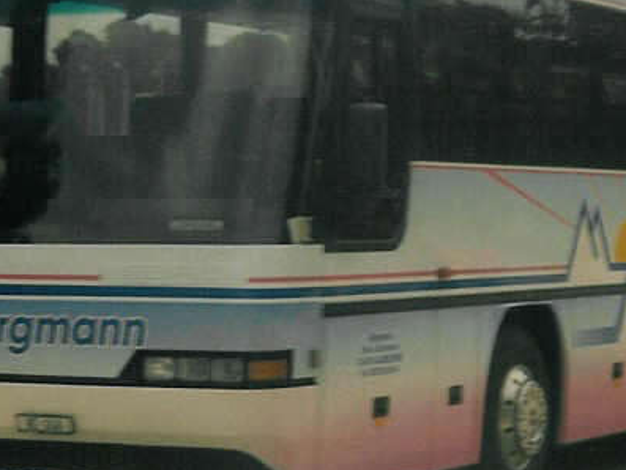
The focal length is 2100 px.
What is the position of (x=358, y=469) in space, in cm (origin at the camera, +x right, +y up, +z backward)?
(22, -110, -990)

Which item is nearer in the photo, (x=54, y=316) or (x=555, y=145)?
(x=54, y=316)

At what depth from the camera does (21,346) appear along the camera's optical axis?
973 cm

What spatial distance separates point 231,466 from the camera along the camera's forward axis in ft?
30.8

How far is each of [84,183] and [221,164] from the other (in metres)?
0.69

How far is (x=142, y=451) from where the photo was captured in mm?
9530

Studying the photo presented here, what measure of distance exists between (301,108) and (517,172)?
2241mm

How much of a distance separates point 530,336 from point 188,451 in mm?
2958

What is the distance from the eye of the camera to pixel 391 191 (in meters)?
10.3

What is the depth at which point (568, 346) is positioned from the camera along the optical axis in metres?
12.1

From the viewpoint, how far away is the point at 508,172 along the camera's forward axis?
1151cm

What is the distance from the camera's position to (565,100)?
40.0 ft

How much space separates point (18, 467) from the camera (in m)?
9.91

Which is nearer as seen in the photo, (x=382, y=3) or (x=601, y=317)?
(x=382, y=3)

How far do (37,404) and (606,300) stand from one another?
14.0 ft

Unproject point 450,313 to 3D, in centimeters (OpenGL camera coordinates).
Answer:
(70, -40, -1078)

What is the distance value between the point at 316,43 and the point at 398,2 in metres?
0.80

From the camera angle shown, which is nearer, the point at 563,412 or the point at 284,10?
the point at 284,10

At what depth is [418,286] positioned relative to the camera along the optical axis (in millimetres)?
10468

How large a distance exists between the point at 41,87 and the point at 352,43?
151 centimetres

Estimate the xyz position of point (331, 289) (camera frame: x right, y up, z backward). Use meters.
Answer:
(0.09, -0.25, -9.65)
